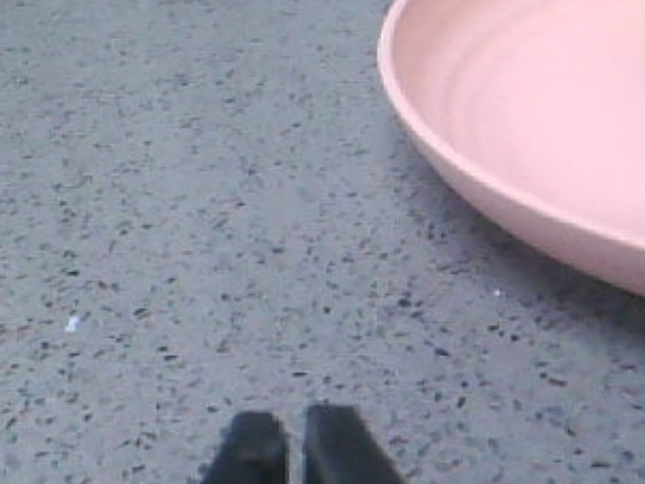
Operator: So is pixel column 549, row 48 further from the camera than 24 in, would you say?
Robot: No
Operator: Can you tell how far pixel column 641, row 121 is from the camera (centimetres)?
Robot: 26.2 cm
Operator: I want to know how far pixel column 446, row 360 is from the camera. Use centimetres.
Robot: 20.0 cm
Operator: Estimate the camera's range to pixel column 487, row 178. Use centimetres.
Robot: 20.1 cm
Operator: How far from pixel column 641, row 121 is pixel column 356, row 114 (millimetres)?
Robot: 73 mm
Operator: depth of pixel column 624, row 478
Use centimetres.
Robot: 17.4 cm
